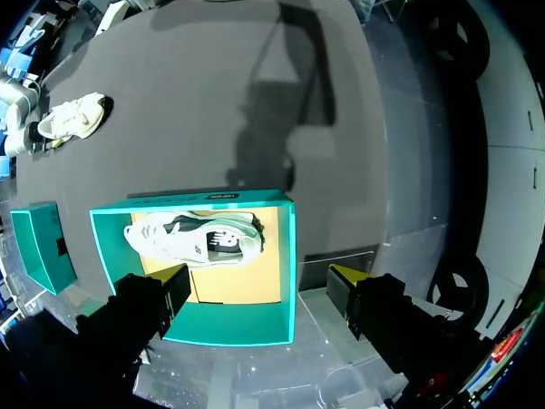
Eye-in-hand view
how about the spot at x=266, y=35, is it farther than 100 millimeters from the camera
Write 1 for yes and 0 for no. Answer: 1
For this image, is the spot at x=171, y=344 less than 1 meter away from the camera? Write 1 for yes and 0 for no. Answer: 1
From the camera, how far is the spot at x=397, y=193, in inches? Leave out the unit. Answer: 48.9
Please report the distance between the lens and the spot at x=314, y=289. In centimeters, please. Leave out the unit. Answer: 45.4
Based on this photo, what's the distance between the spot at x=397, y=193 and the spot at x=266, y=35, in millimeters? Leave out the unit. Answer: 1371
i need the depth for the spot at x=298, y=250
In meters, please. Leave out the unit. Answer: 0.433
